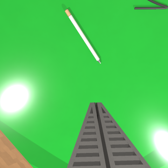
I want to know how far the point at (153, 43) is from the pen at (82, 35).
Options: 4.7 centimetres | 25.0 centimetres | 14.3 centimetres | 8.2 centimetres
14.3 centimetres
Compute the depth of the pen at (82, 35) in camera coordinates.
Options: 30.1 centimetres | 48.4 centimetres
30.1 centimetres
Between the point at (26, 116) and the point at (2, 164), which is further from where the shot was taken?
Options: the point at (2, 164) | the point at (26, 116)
the point at (2, 164)
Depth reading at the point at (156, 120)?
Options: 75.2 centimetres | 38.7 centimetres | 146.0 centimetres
38.7 centimetres
